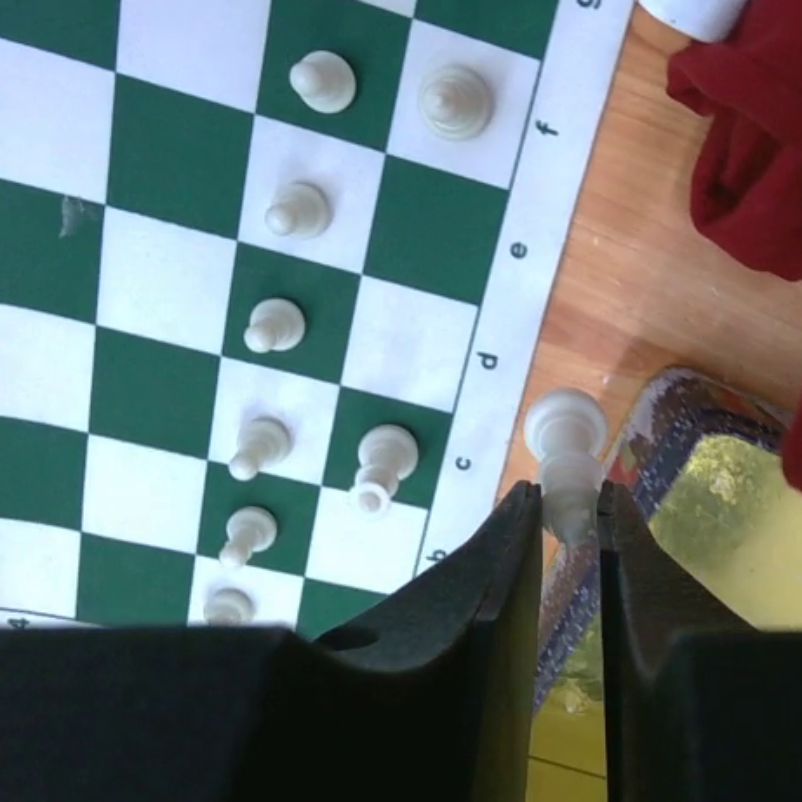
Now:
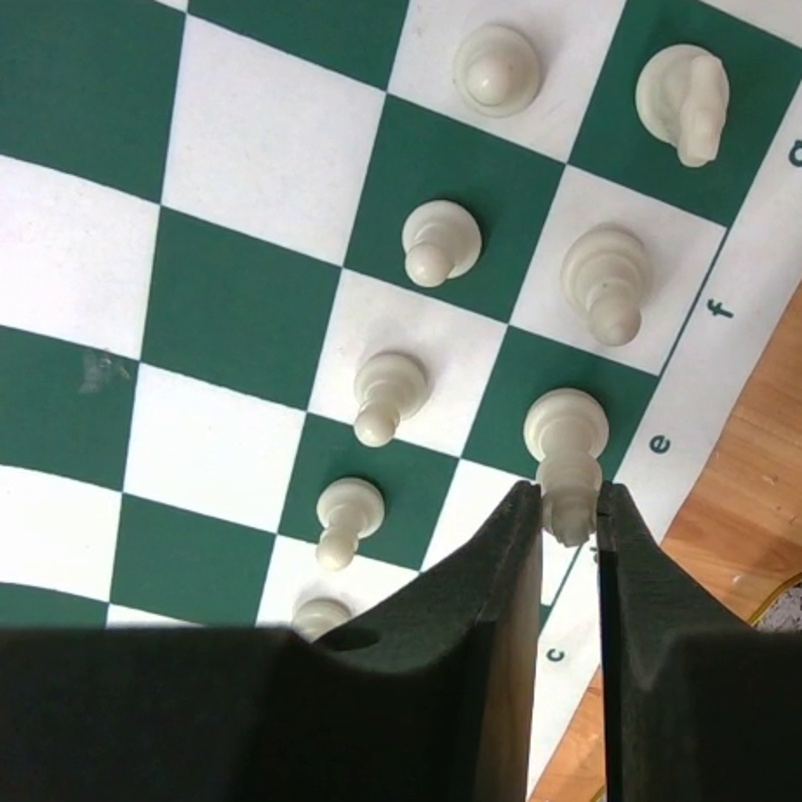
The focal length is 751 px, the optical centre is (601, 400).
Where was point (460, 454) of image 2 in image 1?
[361, 271]
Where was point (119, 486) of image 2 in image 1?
[93, 321]
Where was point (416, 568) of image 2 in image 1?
[337, 382]
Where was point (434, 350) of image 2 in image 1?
[330, 180]
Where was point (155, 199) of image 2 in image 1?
[111, 67]
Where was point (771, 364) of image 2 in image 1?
[597, 175]
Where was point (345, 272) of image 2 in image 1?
[257, 118]
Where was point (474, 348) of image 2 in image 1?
[361, 176]
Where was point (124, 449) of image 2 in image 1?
[96, 286]
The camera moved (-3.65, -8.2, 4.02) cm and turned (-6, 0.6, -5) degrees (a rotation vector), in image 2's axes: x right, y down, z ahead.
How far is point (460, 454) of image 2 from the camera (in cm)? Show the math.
Match in image 1: (361, 271)
Lens distortion: small
With the camera's turn undone = (361, 271) rotated by (6, -0.6, 5) degrees = (362, 166)
Parallax in y = 166 - 454 = -288 px
Pixels from centre = 166 - 400 = -234 px
Depth = (focal length * move down - pixels from centre * move ahead) / parallax = (751 * (-8.2) - (-234) * 4.02) / (-288) = (-6158.2 - (-940.68)) / (-288) = -5217.52 / (-288) = 18.1 cm
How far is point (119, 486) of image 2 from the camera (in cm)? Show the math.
Match in image 1: (93, 321)
Lens distortion: small
With the camera's turn undone = (93, 321) rotated by (6, -0.6, 5) degrees = (84, 194)
Parallax in y = 194 - 486 = -292 px
Pixels from centre = 194 - 400 = -206 px
Depth = (focal length * move down - pixels from centre * move ahead) / parallax = (751 * (-8.2) - (-206) * 4.02) / (-292) = (-6158.2 - (-828.12)) / (-292) = -5330.08 / (-292) = 18.3 cm
